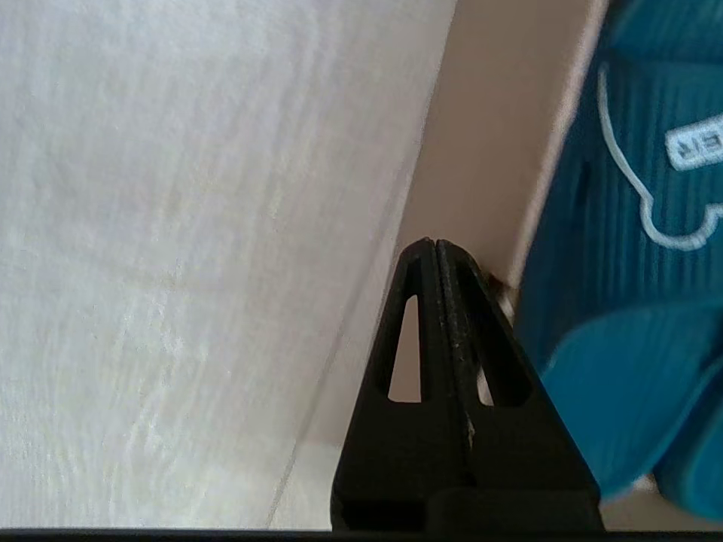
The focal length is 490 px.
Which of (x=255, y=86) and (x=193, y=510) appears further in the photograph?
(x=193, y=510)

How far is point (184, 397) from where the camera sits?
0.262m

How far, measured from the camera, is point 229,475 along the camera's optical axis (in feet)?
0.936

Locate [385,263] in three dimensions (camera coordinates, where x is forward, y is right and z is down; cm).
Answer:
(24.3, 1.2, -0.3)

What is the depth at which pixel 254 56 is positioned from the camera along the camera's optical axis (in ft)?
0.672

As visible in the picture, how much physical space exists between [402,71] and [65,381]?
223 millimetres

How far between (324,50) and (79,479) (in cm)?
25.8

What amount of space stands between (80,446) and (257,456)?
92 mm

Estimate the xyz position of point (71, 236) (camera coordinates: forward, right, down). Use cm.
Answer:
(22.7, -13.0, -1.5)

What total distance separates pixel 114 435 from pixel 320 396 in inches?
4.36

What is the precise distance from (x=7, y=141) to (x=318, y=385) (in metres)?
0.178

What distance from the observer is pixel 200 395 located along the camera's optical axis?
0.262 metres

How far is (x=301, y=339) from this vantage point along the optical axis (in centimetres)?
25.6

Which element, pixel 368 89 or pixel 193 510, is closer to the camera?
pixel 368 89

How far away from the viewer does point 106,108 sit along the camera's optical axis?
0.685 feet

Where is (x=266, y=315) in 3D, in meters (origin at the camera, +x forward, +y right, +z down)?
(0.249, -0.047, 0.022)

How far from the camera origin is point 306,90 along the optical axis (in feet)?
0.692

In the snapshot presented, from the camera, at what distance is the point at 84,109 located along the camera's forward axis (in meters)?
0.208

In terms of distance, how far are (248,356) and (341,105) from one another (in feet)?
0.438

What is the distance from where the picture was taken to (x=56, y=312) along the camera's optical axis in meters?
0.240
